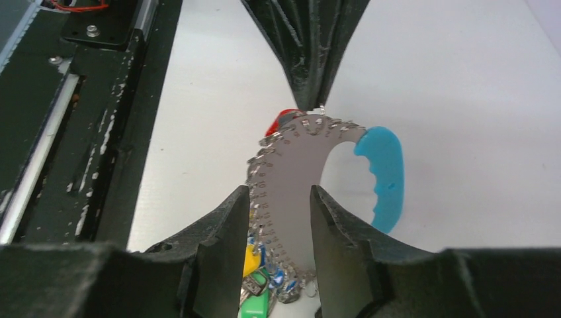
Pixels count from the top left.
Horizontally speaking, is the light-blue handle @ (384, 172) right of the tool tip? Return a boolean.
True
Is the gripper's aim off the grey numbered crescent plate @ (291, 179) by no more than 0.014 meters? Return a boolean.
False
How far does the TCP still need to travel forward to reach the level of the grey numbered crescent plate @ (291, 179)? Tell me briefly.
The grey numbered crescent plate @ (291, 179): 0.030 meters.
remaining end effector advance to the light-blue handle @ (384, 172)? Tell me briefly.
Approx. 0.044 meters.
